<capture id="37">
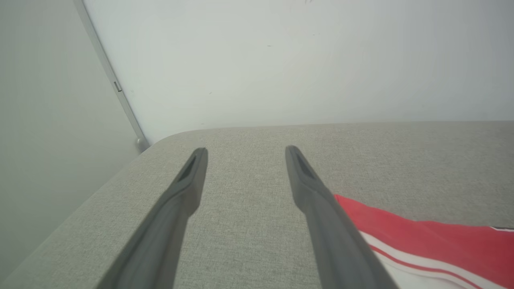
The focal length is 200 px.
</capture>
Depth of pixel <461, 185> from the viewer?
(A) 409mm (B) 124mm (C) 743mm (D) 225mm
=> (D) 225mm
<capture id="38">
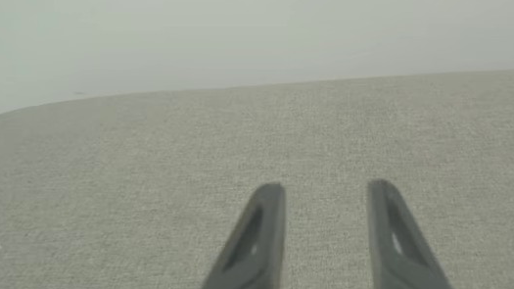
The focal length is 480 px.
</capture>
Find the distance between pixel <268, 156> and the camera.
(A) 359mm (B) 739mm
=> (A) 359mm
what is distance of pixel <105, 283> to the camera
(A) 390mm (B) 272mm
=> (B) 272mm
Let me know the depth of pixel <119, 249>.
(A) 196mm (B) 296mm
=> (B) 296mm
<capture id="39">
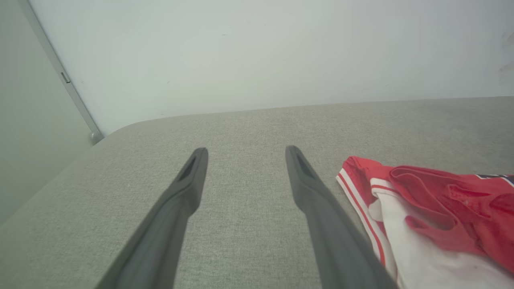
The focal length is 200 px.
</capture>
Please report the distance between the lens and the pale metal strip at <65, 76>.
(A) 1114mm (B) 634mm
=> (B) 634mm
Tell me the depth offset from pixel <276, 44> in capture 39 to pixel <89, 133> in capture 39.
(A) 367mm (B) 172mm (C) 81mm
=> (B) 172mm
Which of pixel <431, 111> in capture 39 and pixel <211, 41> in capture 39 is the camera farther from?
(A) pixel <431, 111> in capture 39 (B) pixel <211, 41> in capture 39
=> (B) pixel <211, 41> in capture 39
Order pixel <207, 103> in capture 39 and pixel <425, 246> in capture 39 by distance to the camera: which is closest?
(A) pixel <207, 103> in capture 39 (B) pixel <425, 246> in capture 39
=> (B) pixel <425, 246> in capture 39
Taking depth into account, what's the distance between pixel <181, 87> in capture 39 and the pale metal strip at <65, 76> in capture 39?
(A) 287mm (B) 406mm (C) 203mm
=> (B) 406mm
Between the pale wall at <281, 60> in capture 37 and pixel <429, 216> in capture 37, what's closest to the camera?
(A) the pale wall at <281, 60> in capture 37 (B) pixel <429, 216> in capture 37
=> (B) pixel <429, 216> in capture 37
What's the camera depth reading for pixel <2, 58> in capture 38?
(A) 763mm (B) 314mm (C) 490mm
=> (A) 763mm
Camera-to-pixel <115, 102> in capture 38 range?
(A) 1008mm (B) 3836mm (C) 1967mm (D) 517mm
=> (D) 517mm
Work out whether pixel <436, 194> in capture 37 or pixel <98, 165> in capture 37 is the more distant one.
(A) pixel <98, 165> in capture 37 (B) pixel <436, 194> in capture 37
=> (A) pixel <98, 165> in capture 37
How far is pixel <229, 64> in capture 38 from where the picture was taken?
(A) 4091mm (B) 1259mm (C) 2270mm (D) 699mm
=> (D) 699mm
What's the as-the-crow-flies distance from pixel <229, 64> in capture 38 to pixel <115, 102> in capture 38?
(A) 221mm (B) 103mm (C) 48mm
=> (A) 221mm
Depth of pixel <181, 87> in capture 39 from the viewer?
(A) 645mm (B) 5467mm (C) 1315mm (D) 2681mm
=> (A) 645mm
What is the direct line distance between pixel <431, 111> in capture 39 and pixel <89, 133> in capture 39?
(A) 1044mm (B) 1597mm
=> (A) 1044mm
